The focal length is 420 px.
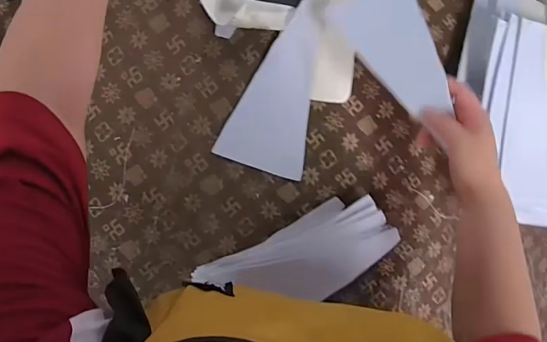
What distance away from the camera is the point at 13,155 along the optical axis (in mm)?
212

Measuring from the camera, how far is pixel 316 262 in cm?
48.8

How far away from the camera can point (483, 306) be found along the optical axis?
379 mm

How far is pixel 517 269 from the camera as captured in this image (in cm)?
38.1

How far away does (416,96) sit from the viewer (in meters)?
0.446

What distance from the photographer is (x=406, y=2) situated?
44.0cm

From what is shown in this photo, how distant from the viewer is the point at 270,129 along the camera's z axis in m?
0.508

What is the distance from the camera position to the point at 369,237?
19.77 inches

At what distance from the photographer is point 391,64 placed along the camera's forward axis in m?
0.458

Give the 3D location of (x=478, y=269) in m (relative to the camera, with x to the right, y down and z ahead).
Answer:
(0.203, 0.111, 0.390)
